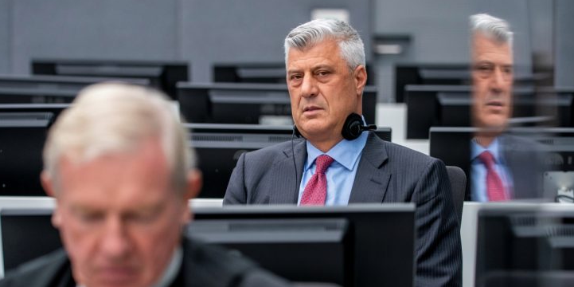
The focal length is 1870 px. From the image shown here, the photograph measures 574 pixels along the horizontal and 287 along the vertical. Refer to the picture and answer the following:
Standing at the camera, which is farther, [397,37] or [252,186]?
[397,37]

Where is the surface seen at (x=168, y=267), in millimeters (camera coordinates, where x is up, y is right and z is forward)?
(-159, -152, 2404)

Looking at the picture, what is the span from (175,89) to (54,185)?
6.64m

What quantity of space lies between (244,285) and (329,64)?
2.38 meters

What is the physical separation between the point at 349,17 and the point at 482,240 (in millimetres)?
11521

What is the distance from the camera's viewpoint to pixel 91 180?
87.5 inches

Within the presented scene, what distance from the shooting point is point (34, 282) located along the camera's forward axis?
252 cm

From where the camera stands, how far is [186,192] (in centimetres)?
239

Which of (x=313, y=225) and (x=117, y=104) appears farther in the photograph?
(x=313, y=225)

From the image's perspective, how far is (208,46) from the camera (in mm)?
14619

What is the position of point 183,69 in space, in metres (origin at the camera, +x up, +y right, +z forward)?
(0.35, -0.50, 8.99)

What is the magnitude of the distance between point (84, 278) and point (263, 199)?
222 centimetres

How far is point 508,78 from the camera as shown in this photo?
2367 millimetres

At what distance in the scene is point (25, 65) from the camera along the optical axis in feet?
47.5

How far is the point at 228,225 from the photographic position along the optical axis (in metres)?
2.90

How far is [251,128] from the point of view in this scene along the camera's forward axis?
5.33m

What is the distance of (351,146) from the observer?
4683 mm

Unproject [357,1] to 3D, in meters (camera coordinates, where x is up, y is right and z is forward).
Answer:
(1.09, 0.55, 14.49)

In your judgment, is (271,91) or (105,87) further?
(271,91)

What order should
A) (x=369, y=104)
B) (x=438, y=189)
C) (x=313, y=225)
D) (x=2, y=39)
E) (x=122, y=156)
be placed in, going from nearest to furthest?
(x=122, y=156) < (x=313, y=225) < (x=438, y=189) < (x=369, y=104) < (x=2, y=39)

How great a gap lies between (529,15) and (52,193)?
25.5 inches

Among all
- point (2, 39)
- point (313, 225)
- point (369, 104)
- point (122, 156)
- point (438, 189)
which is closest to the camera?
point (122, 156)

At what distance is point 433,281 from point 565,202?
116 cm
